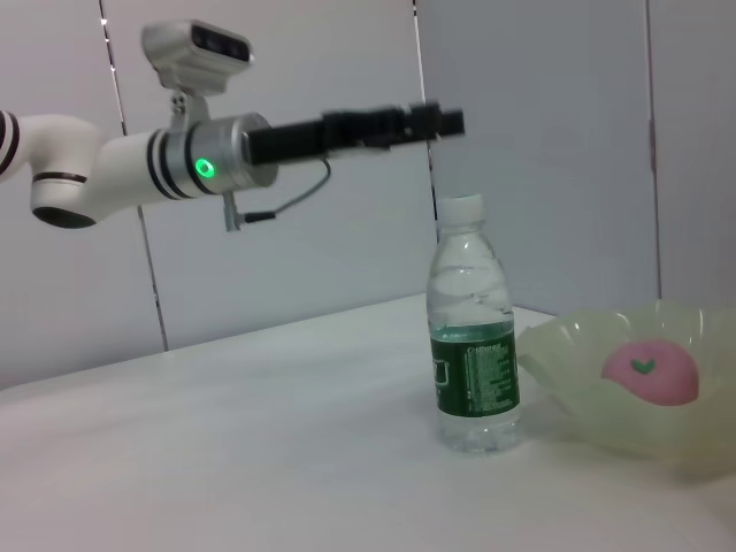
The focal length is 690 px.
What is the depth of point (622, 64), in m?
0.659
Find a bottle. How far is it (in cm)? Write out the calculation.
Location: (468, 301)
Endpoints: (458, 198), (484, 452)
Span in pixels = sqrt((484 - 458)^2 + (452 - 198)^2) = 255 px
Physical span: about 17.7 cm
Distance = focal length * physical span / span in pixels = 690 * 17.7 / 255 = 47.9 cm
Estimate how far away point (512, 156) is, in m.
0.835
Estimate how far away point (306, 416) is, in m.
0.599
